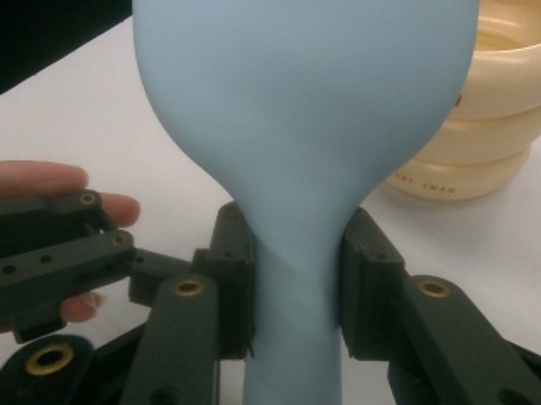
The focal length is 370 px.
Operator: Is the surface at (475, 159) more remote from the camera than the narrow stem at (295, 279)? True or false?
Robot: true
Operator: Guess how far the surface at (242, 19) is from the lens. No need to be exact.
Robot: 3 inches
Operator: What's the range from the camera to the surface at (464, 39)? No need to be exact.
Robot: 3 inches
